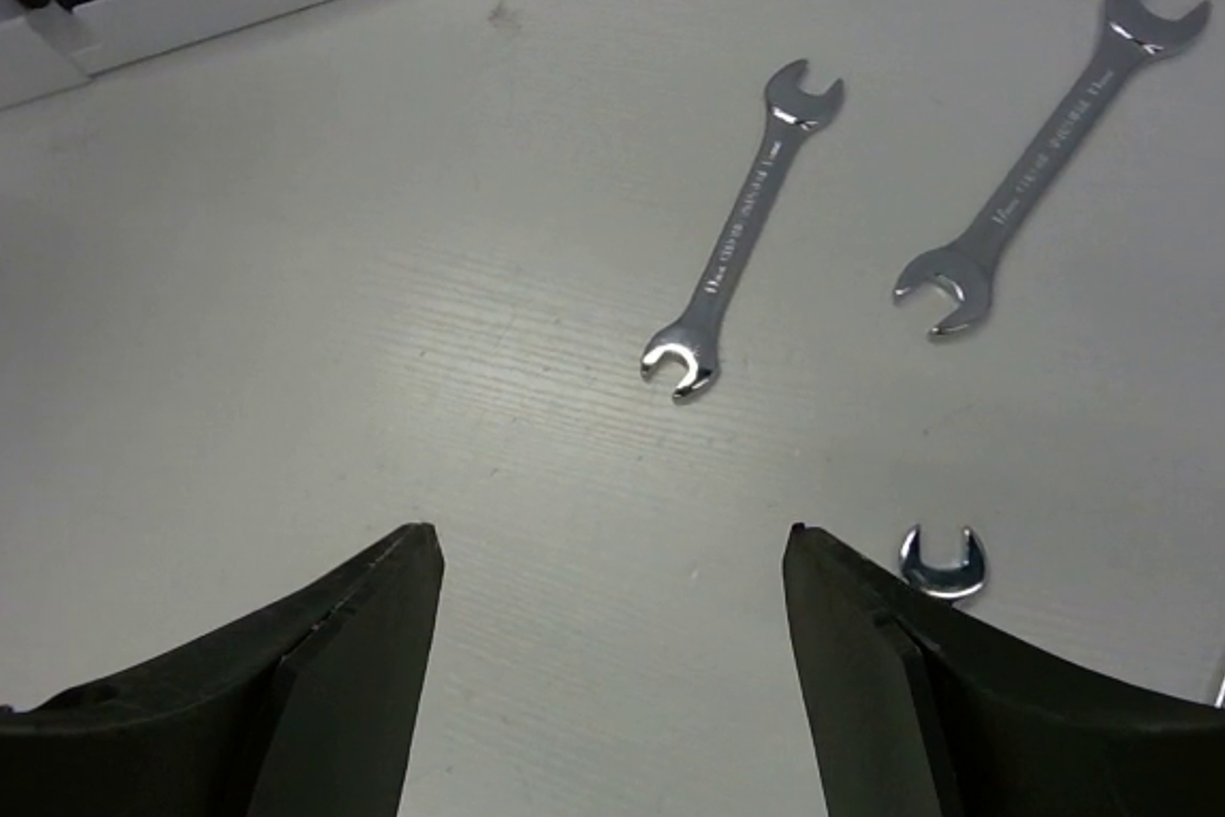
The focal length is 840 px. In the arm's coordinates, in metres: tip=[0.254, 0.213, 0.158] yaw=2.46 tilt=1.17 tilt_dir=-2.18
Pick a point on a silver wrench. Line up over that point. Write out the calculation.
Silver wrench: at (1138, 37)
Where the gripper would land: (692, 619)
Gap right in the picture ≈ 0.184 m
Gap up in the picture ≈ 0.220 m
Picture right, in the arm's axes = (cos(yaw), sin(yaw)) = (cos(2.46), sin(2.46)) = (-0.777, 0.630)
Picture up, in the arm's axes = (-sin(yaw), cos(yaw)) = (-0.630, -0.777)
Move = gap right * picture right + gap up * picture up = 0.184 * (-0.777, 0.630) + 0.220 * (-0.630, -0.777) = (-0.282, -0.055) m
Goal = tip + move = (0.254, 0.213) + (-0.282, -0.055) = (-0.028, 0.158) m
Distance to move = sqrt((-0.282)^2 + (-0.055)^2) = 0.287 m
Lined up already (within 0.02 m)? 0.287 >= 0.02, so no
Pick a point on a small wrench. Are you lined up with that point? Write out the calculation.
Small wrench: at (797, 111)
Where the gripper would land: (692, 619)
Gap right in the picture ≈ 0.050 m
Gap up in the picture ≈ 0.203 m
Picture right, in the arm's axes = (cos(yaw), sin(yaw)) = (cos(2.46), sin(2.46)) = (-0.777, 0.630)
Picture up, in the arm's axes = (-sin(yaw), cos(yaw)) = (-0.630, -0.777)
Move = gap right * picture right + gap up * picture up = 0.050 * (-0.777, 0.630) + 0.203 * (-0.630, -0.777) = (-0.167, -0.126) m
Goal = tip + move = (0.254, 0.213) + (-0.167, -0.126) = (0.087, 0.087) m
Distance to move = sqrt((-0.167)^2 + (-0.126)^2) = 0.209 m
Lined up (within 0.02 m)? 0.209 >= 0.02, so no
